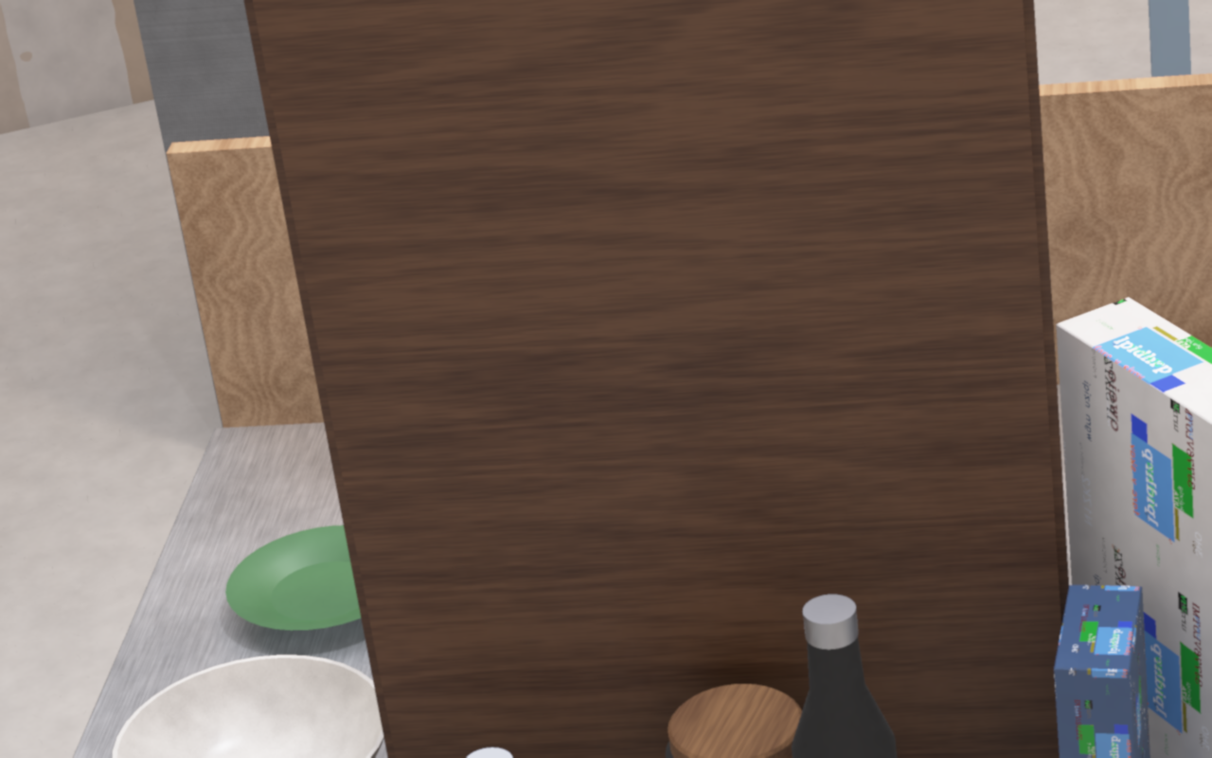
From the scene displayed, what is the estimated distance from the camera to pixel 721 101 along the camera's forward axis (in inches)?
68.66

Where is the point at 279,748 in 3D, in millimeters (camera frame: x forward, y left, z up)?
(2100, 219, -248)

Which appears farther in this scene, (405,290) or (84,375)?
(84,375)

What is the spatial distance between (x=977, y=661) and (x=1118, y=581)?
0.327 feet

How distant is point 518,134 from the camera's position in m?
1.766

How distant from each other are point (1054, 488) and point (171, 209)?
3.236 metres

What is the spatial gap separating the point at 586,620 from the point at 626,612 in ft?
0.084

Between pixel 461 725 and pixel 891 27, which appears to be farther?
pixel 461 725

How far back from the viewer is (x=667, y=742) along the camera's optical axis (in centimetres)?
196.2

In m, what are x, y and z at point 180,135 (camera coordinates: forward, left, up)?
(3.970, 0.541, 0.309)

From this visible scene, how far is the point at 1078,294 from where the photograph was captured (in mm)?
2433

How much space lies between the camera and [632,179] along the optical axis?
1.773 meters

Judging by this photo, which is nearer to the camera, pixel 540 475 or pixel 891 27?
pixel 891 27

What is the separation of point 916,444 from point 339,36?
415 millimetres

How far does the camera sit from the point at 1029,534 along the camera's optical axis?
73.32 inches

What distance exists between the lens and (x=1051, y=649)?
1.901m

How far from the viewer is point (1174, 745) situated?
189.0 centimetres
